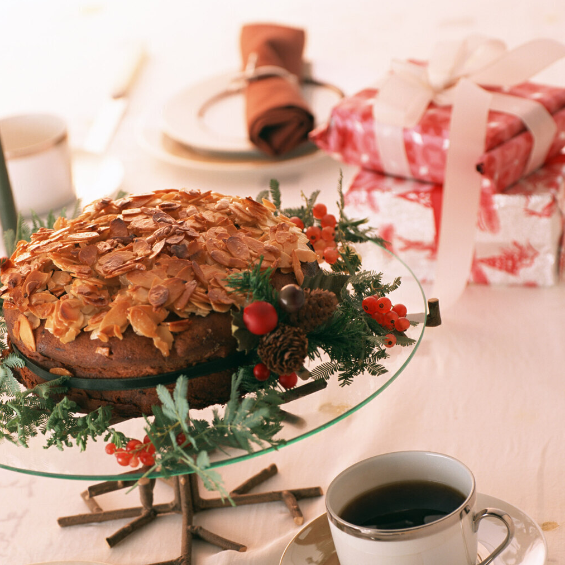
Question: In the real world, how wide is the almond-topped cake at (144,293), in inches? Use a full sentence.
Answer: The true width of the almond-topped cake at (144,293) is 7.6 inches.

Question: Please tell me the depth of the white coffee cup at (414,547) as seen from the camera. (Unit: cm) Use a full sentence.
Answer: Measured from the camera, the white coffee cup at (414,547) is 76.9 centimeters away.

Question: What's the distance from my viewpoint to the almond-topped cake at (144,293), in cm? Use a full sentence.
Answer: In camera coordinates, the almond-topped cake at (144,293) has a depth of 82.7 centimeters.

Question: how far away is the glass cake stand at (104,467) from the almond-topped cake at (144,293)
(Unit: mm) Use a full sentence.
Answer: As the crow flies, the almond-topped cake at (144,293) to the glass cake stand at (104,467) is 110 millimeters.

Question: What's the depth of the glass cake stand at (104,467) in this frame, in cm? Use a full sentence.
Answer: The glass cake stand at (104,467) has a depth from the camera of 79.8 centimeters.

